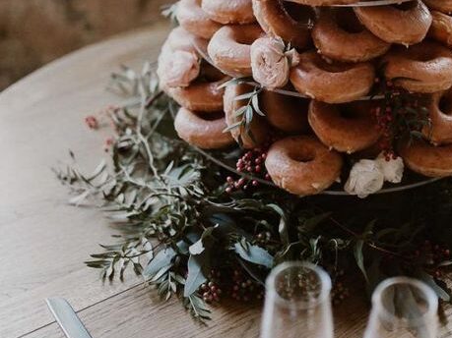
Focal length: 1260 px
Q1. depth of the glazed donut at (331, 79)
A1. Approx. 1.23 meters

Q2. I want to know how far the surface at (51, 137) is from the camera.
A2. Approx. 1.49 meters

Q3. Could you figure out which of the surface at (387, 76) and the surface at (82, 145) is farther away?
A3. The surface at (82, 145)

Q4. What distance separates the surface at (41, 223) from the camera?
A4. Approx. 1.34 meters

